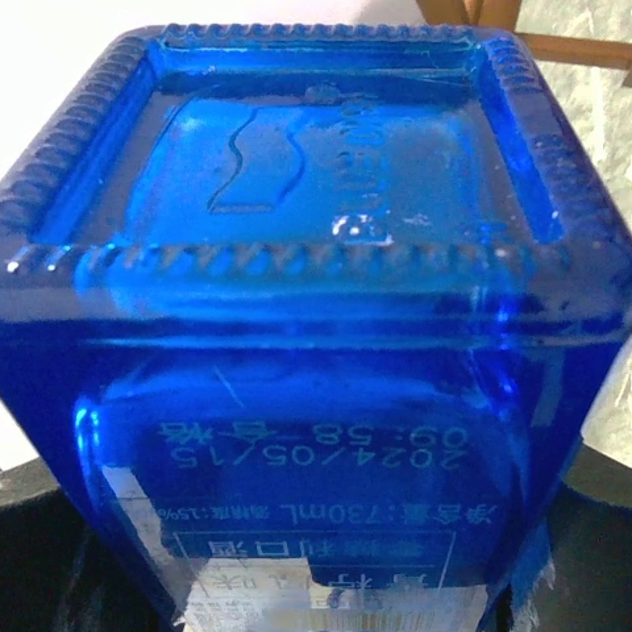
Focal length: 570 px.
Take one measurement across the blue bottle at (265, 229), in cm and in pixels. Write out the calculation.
True size ≈ 9.3 cm
Opposite edges: (125, 34), (514, 576)
Size in pixels = √((514 − 125)² + (576 − 34)²) = 667 px
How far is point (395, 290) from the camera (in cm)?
4.9
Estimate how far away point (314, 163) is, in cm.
6.9
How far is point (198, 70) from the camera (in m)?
0.084
